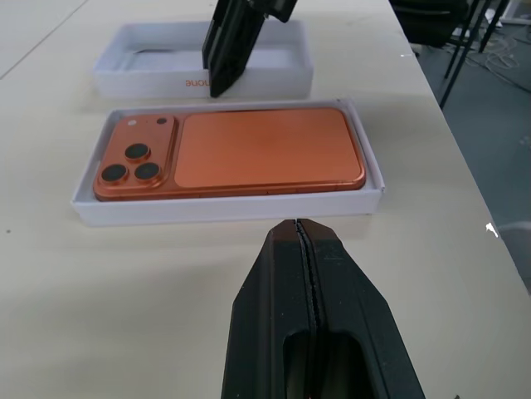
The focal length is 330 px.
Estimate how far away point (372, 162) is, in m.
0.201
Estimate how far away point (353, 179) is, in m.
0.183
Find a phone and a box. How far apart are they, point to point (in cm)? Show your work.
Phone: at (185, 139), depth ≈ 20.7 cm
Box: at (94, 212), depth ≈ 18.7 cm
Difference in the image plane ≈ 6.6 cm
Depth difference = 20.7 - 18.7 = 2.0 cm
Total distance = √(difference in the image plane² + depth difference²) = √(6.6² + 2.0²) = 6.9 cm
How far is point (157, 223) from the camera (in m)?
0.195
